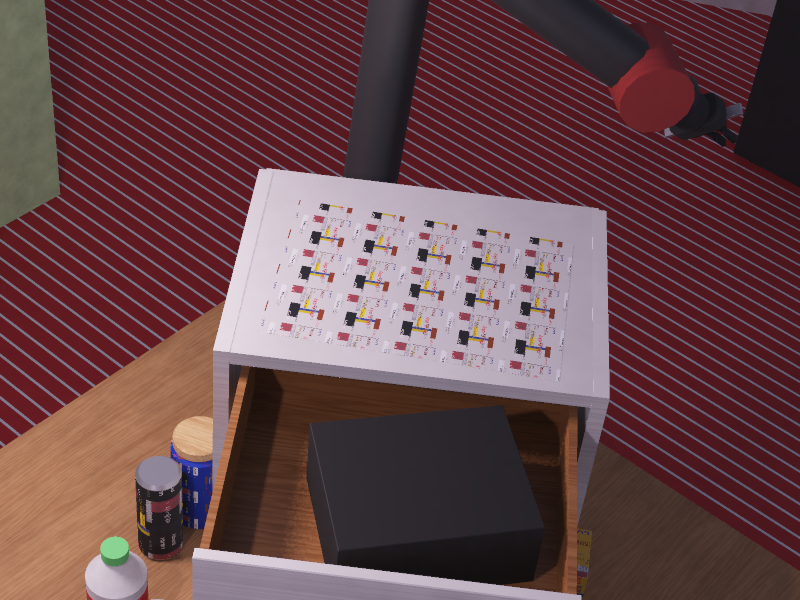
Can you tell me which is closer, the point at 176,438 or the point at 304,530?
the point at 304,530

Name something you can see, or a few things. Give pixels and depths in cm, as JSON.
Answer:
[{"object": "bottle", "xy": [116, 573], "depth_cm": 166.5}]

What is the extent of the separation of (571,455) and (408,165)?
254.0 centimetres

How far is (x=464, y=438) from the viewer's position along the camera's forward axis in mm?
1463

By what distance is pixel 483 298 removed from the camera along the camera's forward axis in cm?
157.5

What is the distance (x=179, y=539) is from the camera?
1.833 meters

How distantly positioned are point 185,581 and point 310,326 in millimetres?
457

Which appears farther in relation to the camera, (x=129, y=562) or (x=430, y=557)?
(x=129, y=562)

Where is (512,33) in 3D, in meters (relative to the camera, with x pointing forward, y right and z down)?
(4.460, 0.324, -0.767)

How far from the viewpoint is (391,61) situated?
1764mm

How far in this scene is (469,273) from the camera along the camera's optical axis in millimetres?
1601

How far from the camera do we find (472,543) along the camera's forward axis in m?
1.385

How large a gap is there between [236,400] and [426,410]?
0.701 ft

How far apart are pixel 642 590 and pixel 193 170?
226.3cm

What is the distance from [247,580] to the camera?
134.1 centimetres

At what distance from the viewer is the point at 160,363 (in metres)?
2.080

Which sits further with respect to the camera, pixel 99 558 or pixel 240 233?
pixel 240 233

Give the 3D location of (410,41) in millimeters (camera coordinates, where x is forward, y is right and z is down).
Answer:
(1752, 12, -292)
